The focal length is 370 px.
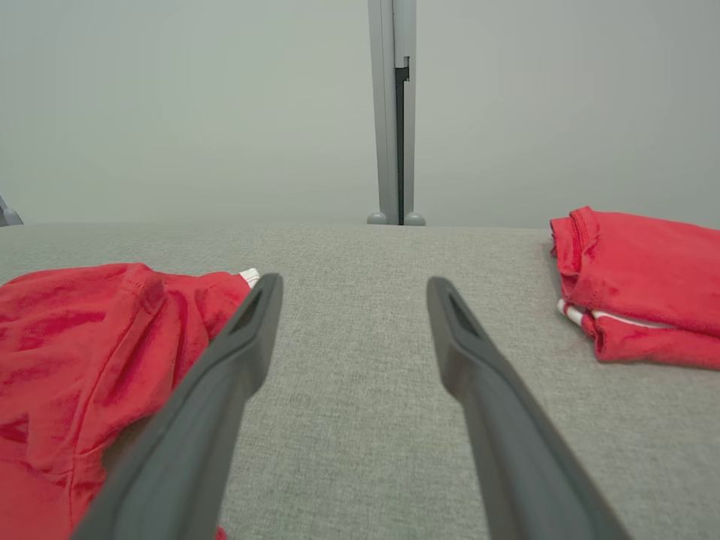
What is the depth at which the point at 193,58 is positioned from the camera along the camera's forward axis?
0.616m

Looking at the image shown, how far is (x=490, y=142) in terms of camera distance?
0.593 meters

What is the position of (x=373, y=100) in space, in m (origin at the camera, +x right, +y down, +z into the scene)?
(0.023, -0.277, 0.596)

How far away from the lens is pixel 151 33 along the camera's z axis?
60.6 cm

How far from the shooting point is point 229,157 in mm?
706

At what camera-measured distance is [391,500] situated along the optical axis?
15.9 cm

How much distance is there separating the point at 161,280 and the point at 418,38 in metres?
0.513

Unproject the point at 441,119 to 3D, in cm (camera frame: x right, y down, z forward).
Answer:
(13.1, -24.4, 59.1)

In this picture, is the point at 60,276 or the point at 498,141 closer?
the point at 60,276

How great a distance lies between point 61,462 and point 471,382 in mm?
179

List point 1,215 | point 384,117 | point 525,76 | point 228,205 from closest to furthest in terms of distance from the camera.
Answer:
point 525,76
point 384,117
point 228,205
point 1,215

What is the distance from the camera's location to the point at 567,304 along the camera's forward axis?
0.794 ft

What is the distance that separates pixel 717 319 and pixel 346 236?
0.952 ft

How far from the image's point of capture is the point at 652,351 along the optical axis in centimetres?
20.6

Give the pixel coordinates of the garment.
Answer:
[31, 352]

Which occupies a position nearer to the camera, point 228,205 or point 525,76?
point 525,76

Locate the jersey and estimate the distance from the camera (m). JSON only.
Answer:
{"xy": [690, 292], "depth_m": 0.227}

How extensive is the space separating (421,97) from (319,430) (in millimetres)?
541

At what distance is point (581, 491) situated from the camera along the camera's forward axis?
55 millimetres
